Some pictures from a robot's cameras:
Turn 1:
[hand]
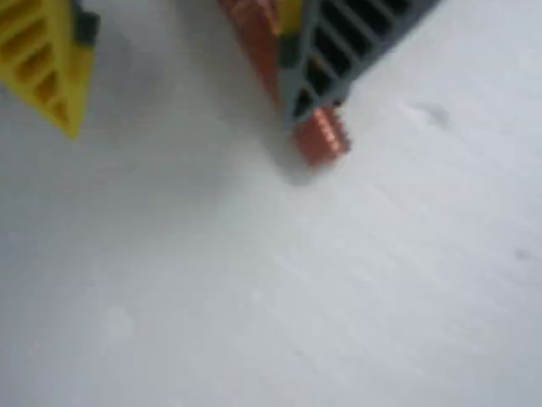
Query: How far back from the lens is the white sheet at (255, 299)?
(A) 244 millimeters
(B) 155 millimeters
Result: B
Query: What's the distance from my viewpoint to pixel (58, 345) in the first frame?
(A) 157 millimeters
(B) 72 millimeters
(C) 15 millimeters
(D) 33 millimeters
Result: A
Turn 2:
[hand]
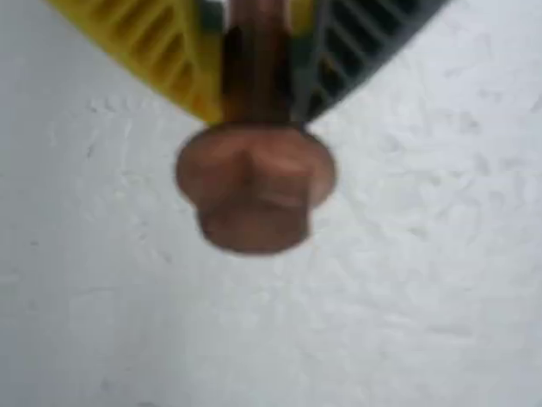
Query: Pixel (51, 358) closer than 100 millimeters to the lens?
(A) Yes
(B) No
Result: B
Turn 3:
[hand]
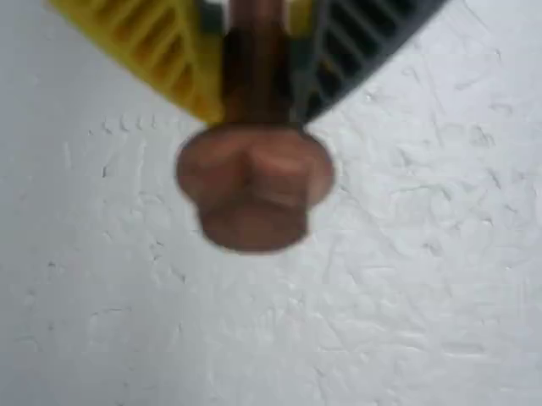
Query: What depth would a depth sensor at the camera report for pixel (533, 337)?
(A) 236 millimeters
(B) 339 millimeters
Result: A
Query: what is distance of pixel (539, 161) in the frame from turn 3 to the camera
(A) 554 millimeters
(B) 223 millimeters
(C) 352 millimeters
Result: B
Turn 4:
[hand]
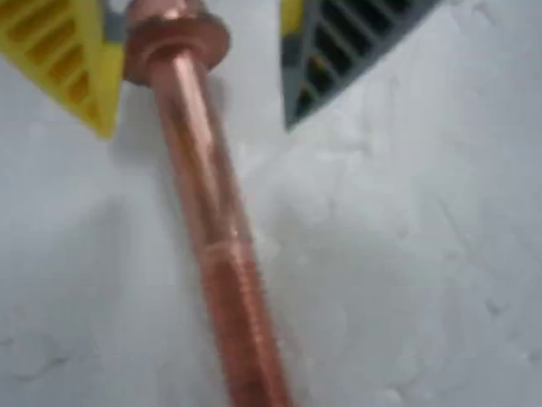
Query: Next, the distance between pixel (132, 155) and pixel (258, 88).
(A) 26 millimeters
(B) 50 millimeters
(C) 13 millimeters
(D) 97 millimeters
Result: B
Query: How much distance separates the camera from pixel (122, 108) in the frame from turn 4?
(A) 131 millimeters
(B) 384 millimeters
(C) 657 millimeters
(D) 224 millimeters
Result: A
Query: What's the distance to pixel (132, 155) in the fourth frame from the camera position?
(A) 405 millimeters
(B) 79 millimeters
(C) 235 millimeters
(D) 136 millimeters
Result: D
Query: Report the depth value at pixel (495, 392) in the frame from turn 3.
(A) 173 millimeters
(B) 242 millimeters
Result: B
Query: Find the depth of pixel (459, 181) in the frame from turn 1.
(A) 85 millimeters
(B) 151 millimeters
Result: B
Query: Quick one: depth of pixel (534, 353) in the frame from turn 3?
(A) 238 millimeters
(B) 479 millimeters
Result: A
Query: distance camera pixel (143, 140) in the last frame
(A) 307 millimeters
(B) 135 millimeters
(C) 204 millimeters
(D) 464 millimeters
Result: B
